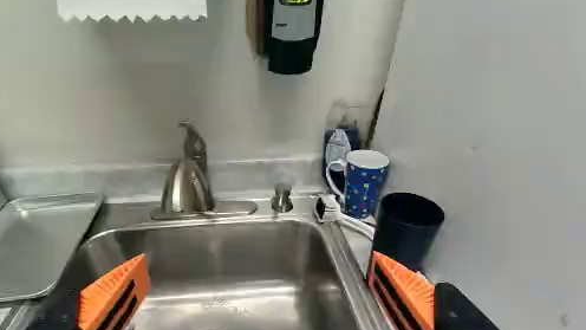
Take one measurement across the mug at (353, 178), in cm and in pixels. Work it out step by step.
Real size ≈ 13.1 cm
Endpoints: (345, 204), (364, 149)
Apparent size = √((364 - 345)² + (204 - 149)²) = 58 px
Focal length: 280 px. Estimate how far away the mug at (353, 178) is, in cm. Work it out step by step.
Depth = focal length · real size / apparent size = 280 · 13.1 / 58 = 63.2 cm
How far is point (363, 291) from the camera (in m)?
0.50
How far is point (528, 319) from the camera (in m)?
0.31
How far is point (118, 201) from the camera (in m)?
0.73
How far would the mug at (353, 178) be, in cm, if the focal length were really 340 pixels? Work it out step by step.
Depth = focal length · real size / apparent size = 340 · 13.1 / 58 = 76.8 cm
